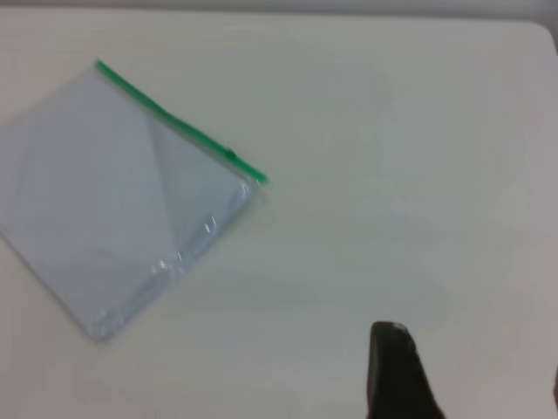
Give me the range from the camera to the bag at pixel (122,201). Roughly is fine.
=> Roughly 59 cm.
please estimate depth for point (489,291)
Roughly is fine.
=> Roughly 51 cm.
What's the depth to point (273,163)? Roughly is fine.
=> Roughly 60 cm.
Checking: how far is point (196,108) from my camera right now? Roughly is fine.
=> Roughly 65 cm.
